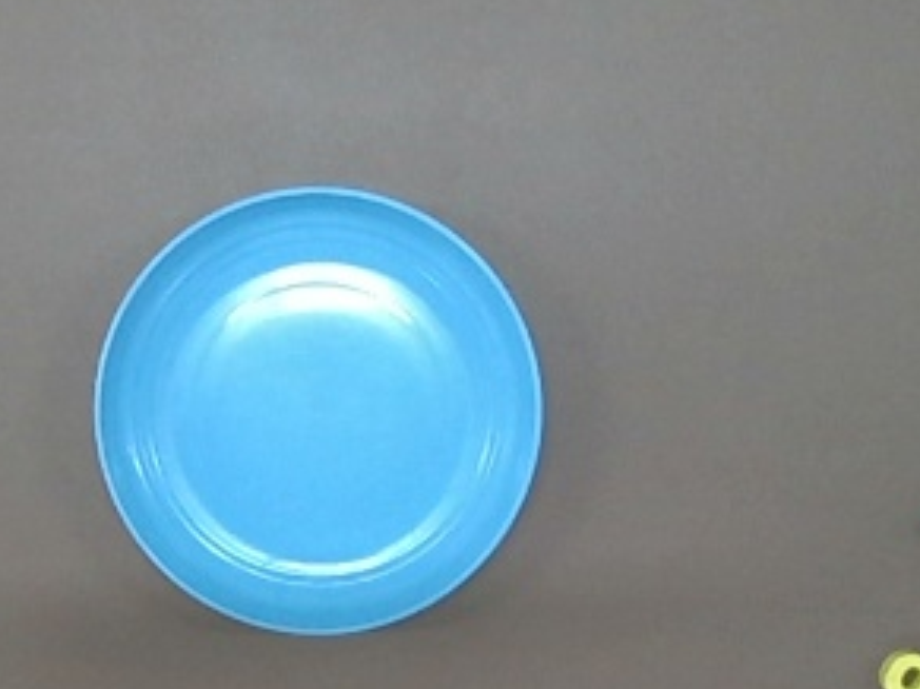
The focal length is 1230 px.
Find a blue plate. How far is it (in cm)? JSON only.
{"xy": [320, 374], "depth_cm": 55.6}
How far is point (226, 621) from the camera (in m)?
0.578
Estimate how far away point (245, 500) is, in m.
0.563
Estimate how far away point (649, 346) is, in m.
0.555
